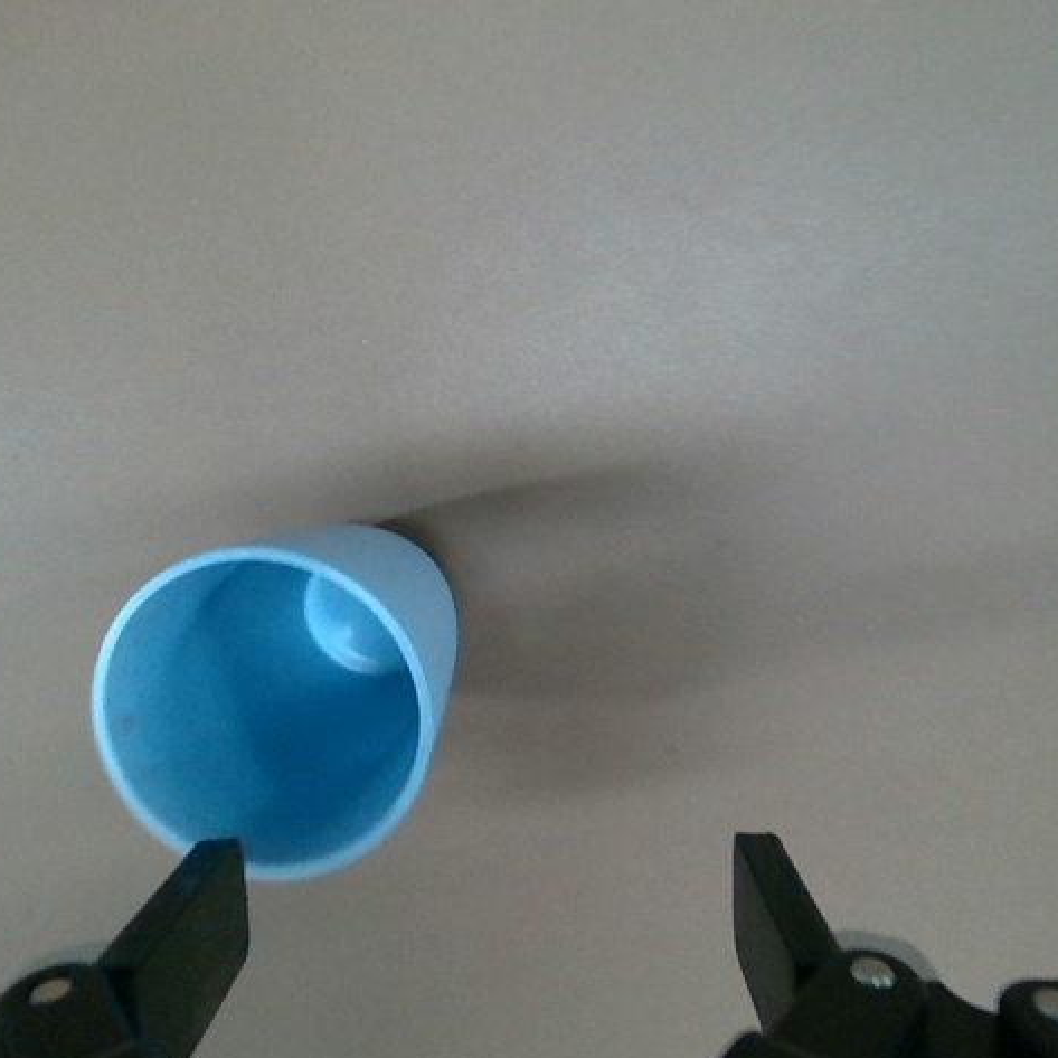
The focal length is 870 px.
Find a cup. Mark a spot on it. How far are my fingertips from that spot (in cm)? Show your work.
Where the fingertips would meet: at (489, 855), depth ≈ 16.4 cm
Cup: at (276, 676), depth ≈ 28.0 cm
Forward = object depth - fingertip depth = 28.0 - 16.4 = 11.6 cm
Right of the fingertips ≈ -7.7 cm
Down from the fingertips ≈ -1.6 cm
Total distance = sqrt(forward^2 + right^2 + down^2) = sqrt(11.6^2 + (-7.7)^2 + (-1.6)^2) = 14.0 cm
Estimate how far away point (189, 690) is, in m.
0.237
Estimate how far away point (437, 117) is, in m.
0.276
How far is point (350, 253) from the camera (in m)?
0.284
